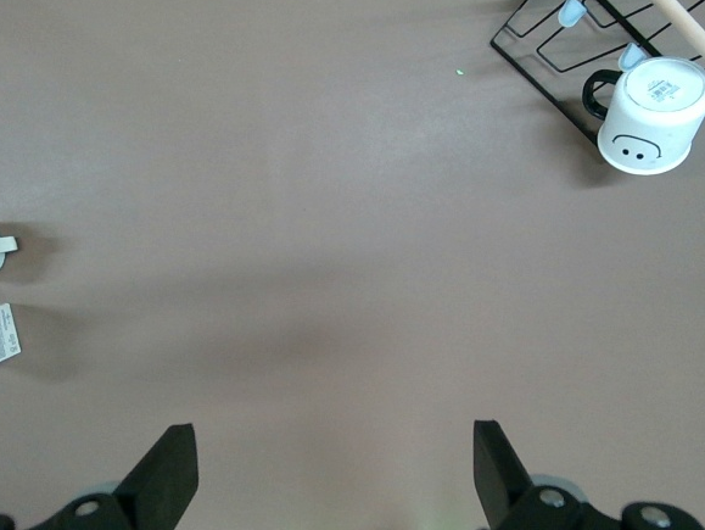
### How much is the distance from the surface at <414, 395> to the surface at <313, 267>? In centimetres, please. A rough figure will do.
Roughly 23 cm

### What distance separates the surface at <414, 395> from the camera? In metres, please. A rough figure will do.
Roughly 0.66 m

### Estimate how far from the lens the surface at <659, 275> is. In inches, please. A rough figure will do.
Roughly 24 in

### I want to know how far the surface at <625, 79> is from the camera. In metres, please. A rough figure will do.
Roughly 0.45 m

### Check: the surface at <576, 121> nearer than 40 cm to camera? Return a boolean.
False

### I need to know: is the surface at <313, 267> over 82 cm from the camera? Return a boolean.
False

